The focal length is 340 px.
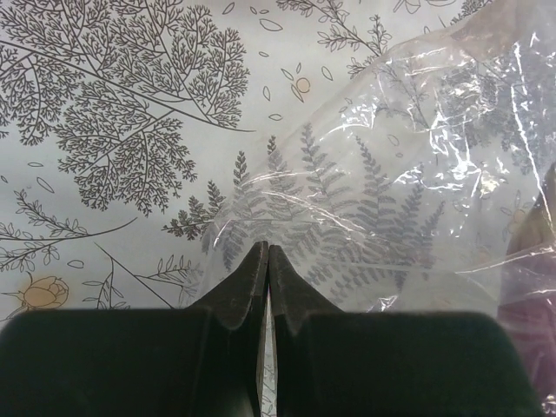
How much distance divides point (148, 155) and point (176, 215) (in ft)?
0.10

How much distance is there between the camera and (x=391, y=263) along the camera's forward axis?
0.20 meters

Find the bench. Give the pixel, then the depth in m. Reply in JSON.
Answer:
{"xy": [114, 96], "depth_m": 0.154}

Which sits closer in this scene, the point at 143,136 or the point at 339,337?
the point at 339,337

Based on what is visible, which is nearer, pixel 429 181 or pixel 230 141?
pixel 230 141

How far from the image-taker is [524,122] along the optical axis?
202 millimetres

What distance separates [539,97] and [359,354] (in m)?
0.24

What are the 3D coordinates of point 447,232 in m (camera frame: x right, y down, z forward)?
(0.106, 0.012, 0.204)

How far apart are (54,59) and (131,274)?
10.2 centimetres

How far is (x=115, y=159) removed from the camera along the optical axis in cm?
15.8

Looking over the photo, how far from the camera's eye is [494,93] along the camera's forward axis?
0.20 metres

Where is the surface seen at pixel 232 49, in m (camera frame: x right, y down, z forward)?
(-0.019, -0.078, 0.162)

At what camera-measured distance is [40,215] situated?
154 mm

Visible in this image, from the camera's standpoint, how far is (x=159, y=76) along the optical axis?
0.513 ft

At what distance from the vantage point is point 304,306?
0.269 ft

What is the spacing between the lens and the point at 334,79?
0.17 m

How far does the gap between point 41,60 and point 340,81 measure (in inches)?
5.46

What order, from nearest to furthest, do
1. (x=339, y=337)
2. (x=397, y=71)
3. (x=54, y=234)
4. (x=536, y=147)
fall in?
(x=339, y=337) → (x=54, y=234) → (x=397, y=71) → (x=536, y=147)
